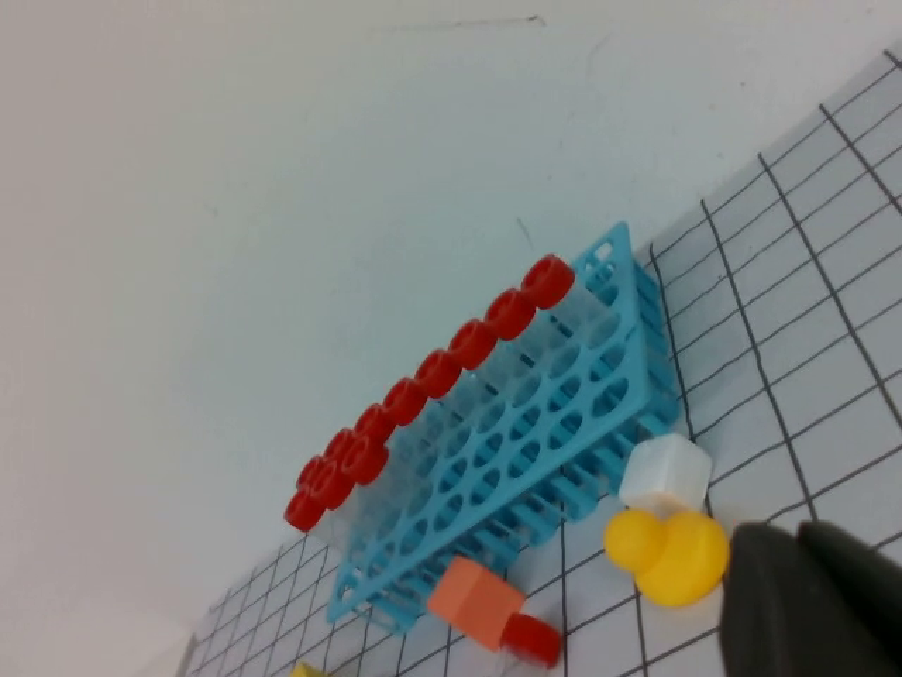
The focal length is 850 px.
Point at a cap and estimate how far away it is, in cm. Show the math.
Location: (550, 278)
Edges: (530, 299), (566, 263)
Apparent size = √((566 - 530)² + (299 - 263)²) = 51 px
Actual size ≈ 2.7 cm
Depth = focal length · actual size / apparent size = 850 · 2.7 / 51 = 45.0 cm
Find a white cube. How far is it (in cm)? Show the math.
Location: (668, 471)
Edges: (627, 463), (707, 486)
Apparent size = √((707 - 627)² + (486 - 463)²) = 83 px
Actual size ≈ 3.8 cm
Depth = focal length · actual size / apparent size = 850 · 3.8 / 83 = 38.9 cm
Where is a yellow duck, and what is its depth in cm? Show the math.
Location: (678, 556)
Edges: (663, 605), (668, 518)
Apparent size = √((668 - 663)² + (605 - 518)²) = 87 px
Actual size ≈ 3.8 cm
Depth = focal length · actual size / apparent size = 850 · 3.8 / 87 = 37.1 cm
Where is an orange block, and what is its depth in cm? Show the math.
Location: (471, 598)
Edges: (459, 630), (495, 574)
Apparent size = √((495 - 459)² + (630 - 574)²) = 67 px
Actual size ≈ 3.4 cm
Depth = focal length · actual size / apparent size = 850 · 3.4 / 67 = 43.1 cm
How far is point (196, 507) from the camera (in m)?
0.840
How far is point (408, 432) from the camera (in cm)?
54.1
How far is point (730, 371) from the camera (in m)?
0.454
